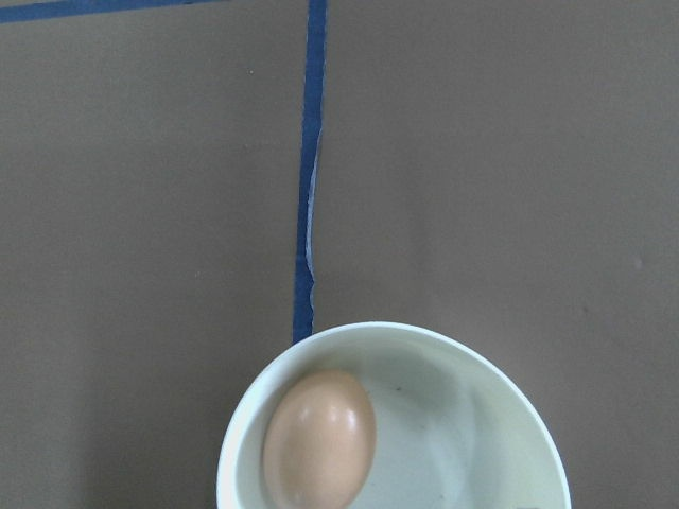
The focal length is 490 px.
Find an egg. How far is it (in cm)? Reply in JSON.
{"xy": [319, 440], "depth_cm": 18.4}
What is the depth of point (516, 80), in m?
0.22
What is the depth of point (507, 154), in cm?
21.9
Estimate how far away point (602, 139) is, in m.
0.21
